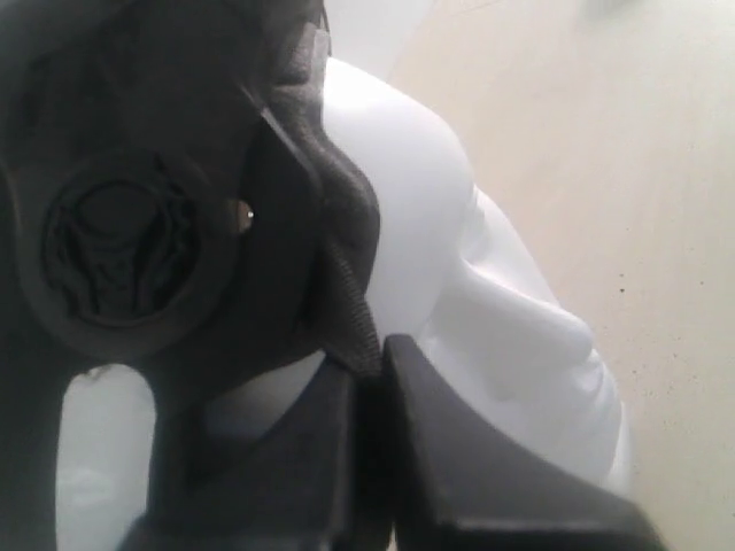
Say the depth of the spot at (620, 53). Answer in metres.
0.614m.
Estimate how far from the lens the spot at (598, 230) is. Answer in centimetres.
49.2cm.
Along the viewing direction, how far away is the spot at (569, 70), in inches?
25.5in.
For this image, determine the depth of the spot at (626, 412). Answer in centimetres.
38.7cm.
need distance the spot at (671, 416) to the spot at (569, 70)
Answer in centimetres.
41.9cm.
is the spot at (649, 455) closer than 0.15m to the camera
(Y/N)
N.
